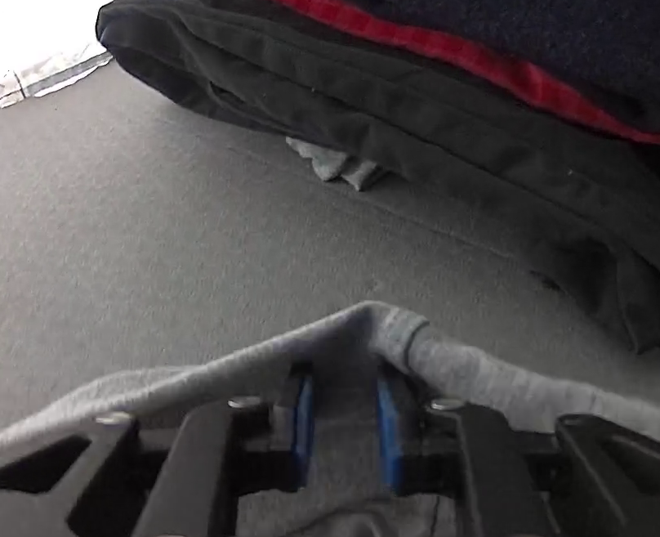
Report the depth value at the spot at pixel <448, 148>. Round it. 23 cm
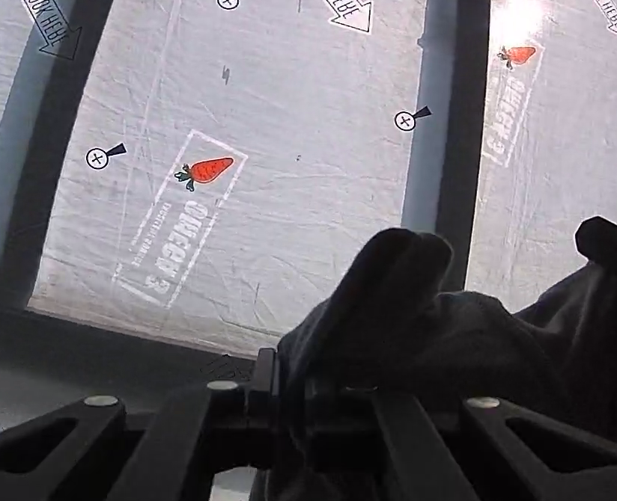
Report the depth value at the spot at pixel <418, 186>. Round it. 74 cm
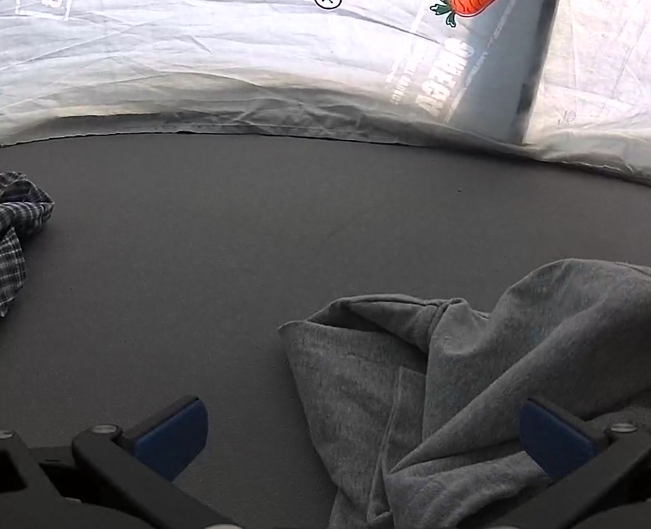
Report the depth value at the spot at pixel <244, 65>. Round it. 51 cm
